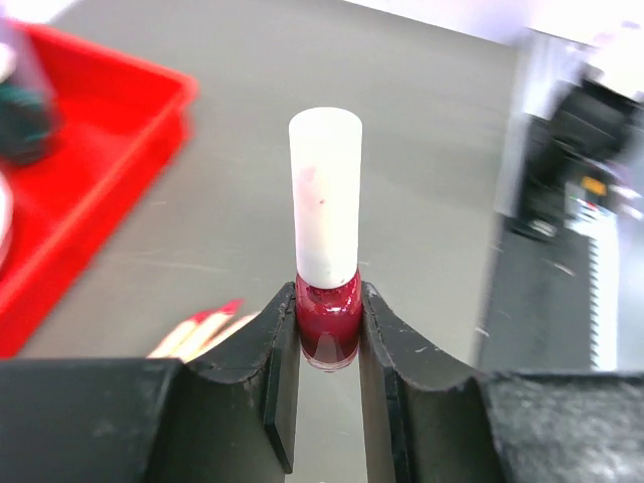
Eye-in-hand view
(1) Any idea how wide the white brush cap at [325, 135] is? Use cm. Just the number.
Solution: 1.6
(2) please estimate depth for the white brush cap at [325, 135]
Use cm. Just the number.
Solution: 8.3
